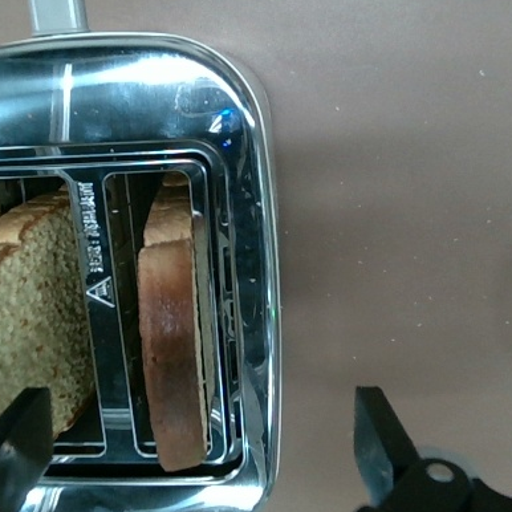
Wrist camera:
<question>If the narrow-looking brown bread slice located at [170, 330] and the toaster located at [88, 112] traded places, would the narrow-looking brown bread slice located at [170, 330] then be on the left or right of the toaster located at [88, 112] in the photo? Return JSON.</question>
<answer>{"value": "left"}</answer>
<question>If you stood facing the lens, would the toaster located at [88, 112] be on your right compared to the narrow-looking brown bread slice located at [170, 330]? Return JSON.</question>
<answer>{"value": "yes"}</answer>
